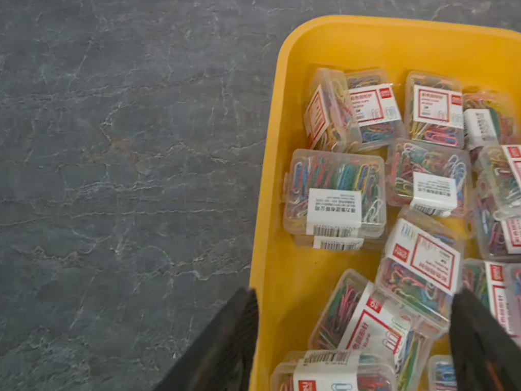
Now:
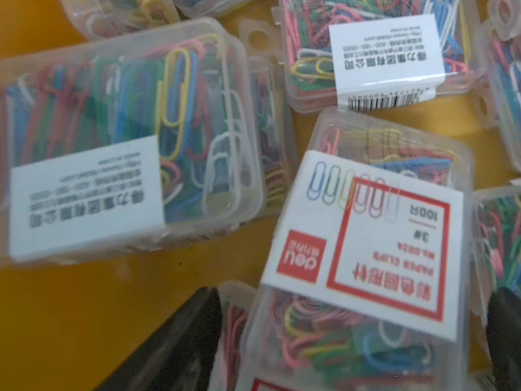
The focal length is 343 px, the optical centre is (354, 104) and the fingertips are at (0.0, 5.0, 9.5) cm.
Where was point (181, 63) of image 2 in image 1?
[365, 169]
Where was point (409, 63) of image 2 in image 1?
[443, 195]
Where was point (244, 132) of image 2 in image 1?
[380, 202]
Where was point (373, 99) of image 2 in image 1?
[425, 207]
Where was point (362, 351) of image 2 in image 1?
[420, 293]
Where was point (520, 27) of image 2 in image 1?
[488, 194]
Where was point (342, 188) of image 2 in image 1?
[414, 235]
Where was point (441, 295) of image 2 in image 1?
[450, 281]
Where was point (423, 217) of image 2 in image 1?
[444, 255]
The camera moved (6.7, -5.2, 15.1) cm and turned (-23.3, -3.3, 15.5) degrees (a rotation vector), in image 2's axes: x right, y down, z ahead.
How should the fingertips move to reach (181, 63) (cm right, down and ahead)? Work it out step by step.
Match in image 1: (365, 169)
Lens distortion: small
Corrected for the turn = (365, 169) rotated by (23.3, 3.3, -15.5) degrees = (383, 21)
Disparity in x = 383 - 181 = 202 px
Pixels from centre = 383 - 354 = 29 px
Depth = (focal length * move right - pixels from centre * move ahead) / disparity = (343 * 6.7 - 29 * 15.1) / 202 = (2298.1 - 437.9) / 202 = 1860.2 / 202 = 9.2 cm
Right of the camera = (x - centre x) * depth / focal length = (181 - 354) * 9.2 / 343 = -4.6 cm
Down from the camera = (y - centre y) * depth / focal length = (63 - 104) * 9.2 / 343 = -1.1 cm
From the fingertips = (right, down, depth) - fingertips = (-4.6, -1.1, 9.2) - (0.0, 5.0, 9.5) = (-4.6, -6.1, -0.3) cm
Would closing now pinch that exact spot? no
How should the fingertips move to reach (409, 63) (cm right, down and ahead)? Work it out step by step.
Match in image 1: (443, 195)
Lens distortion: small
Corrected for the turn = (443, 195) rotated by (23.3, 3.3, -15.5) degrees = (466, 25)
Disparity in x = 466 - 409 = 57 px
Pixels from centre = 466 - 354 = 112 px
Depth = (focal length * move right - pixels from centre * move ahead) / disparity = (343 * 6.7 - 112 * 15.1) / 57 = (2298.1 - 1691.2) / 57 = 606.9 / 57 = 10.6 cm
Right of the camera = (x - centre x) * depth / focal length = (409 - 354) * 10.6 / 343 = 1.7 cm
Down from the camera = (y - centre y) * depth / focal length = (63 - 104) * 10.6 / 343 = -1.3 cm
From the fingertips = (right, down, depth) - fingertips = (1.7, -1.3, 10.6) - (0.0, 5.0, 9.5) = (1.7, -6.3, 1.1) cm
Would closing now pinch that exact spot? no
